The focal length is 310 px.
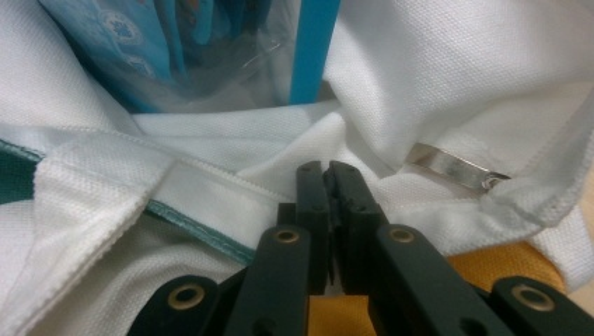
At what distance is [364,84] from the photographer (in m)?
0.112

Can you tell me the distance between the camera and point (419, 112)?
10.5cm

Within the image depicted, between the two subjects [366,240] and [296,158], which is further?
[296,158]

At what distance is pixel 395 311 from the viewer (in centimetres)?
6.5

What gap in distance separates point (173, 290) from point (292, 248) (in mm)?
26

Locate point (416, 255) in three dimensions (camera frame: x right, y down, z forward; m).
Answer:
(0.027, 0.019, 0.067)

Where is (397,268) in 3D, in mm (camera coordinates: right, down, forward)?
(21, 21, 64)

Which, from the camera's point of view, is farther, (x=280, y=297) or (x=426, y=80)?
(x=426, y=80)

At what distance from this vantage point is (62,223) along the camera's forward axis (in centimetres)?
8.7

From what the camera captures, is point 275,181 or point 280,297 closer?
point 280,297

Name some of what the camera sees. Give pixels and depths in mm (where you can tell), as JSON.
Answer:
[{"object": "bag", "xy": [454, 84], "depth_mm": 95}, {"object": "blue packet", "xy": [210, 48]}, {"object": "small silver tag", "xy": [454, 168]}]

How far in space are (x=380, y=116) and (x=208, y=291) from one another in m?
0.084

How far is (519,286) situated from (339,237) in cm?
4.2

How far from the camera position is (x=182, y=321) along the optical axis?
0.179 ft

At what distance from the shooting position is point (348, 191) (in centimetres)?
9.0

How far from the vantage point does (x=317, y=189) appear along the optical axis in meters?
0.092

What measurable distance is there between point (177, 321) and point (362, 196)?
0.179 feet

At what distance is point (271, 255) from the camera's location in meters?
0.068
